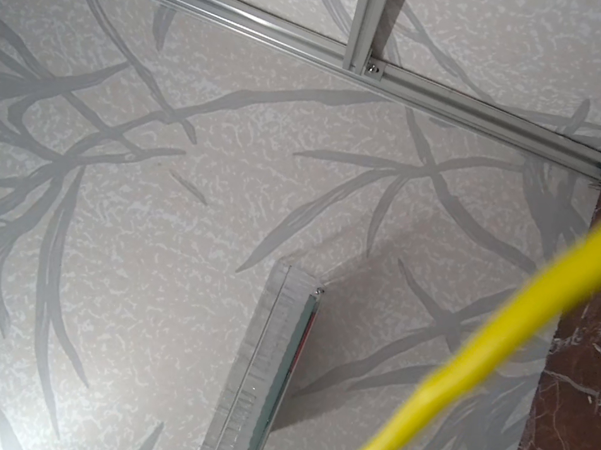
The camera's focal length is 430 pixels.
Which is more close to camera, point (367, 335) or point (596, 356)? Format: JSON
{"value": "point (596, 356)"}
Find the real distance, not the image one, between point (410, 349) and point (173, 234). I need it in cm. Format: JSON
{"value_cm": 39.4}
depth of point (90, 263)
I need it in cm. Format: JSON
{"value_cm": 63.9}
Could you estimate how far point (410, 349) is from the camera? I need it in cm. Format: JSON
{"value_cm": 63.4}
